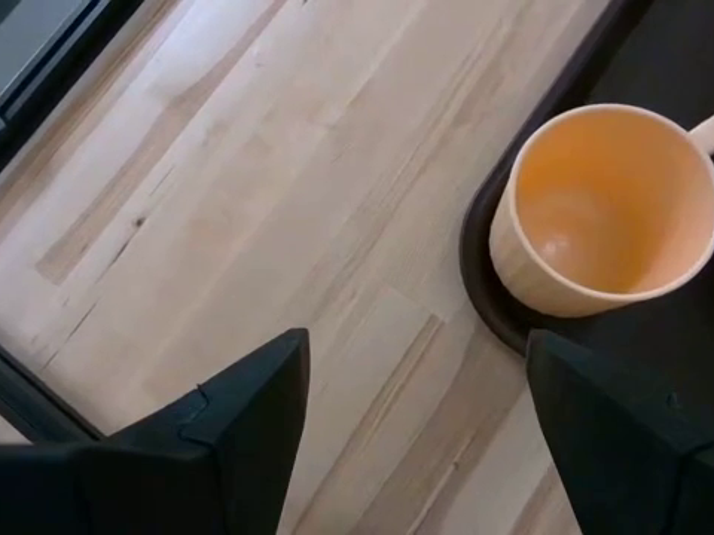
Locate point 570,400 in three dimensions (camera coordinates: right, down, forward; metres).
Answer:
(0.039, 0.024, 0.086)

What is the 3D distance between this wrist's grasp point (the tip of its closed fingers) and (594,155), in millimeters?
176

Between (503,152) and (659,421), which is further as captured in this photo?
(503,152)

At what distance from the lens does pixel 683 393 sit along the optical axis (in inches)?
9.90

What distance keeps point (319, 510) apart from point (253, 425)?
22.7cm

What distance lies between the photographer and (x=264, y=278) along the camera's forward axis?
0.305 meters

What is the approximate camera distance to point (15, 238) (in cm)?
33.7

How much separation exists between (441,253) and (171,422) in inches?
9.45

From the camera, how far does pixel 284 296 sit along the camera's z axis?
0.985 feet

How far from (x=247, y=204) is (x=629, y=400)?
0.915 feet

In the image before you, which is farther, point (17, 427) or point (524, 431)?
point (17, 427)

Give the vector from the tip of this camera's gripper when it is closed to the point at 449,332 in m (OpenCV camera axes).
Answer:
(0.039, 0.018, 0.172)

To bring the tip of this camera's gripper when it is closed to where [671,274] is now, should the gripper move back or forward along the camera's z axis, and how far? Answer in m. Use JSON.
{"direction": "forward", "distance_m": 0.084}

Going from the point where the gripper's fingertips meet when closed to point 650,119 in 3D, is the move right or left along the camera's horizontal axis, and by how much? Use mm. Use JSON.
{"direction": "right", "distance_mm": 108}

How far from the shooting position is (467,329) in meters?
0.280

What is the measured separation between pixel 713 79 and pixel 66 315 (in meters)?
0.436

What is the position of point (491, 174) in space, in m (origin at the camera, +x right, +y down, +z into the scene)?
(0.079, -0.055, 0.279)

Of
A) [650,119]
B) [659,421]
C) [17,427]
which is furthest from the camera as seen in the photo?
[17,427]

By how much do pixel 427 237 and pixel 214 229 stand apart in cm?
13.7

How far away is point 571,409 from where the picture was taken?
0.281 feet

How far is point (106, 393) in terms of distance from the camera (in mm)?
303

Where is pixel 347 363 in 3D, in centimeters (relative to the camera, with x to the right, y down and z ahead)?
(-0.5, 5.7, 28.6)

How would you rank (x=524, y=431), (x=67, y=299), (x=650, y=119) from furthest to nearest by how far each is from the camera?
(x=67, y=299), (x=524, y=431), (x=650, y=119)

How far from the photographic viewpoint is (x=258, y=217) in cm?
31.5

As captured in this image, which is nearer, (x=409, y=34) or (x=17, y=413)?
(x=17, y=413)

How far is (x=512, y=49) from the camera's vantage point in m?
0.315

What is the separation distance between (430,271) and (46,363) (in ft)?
0.817
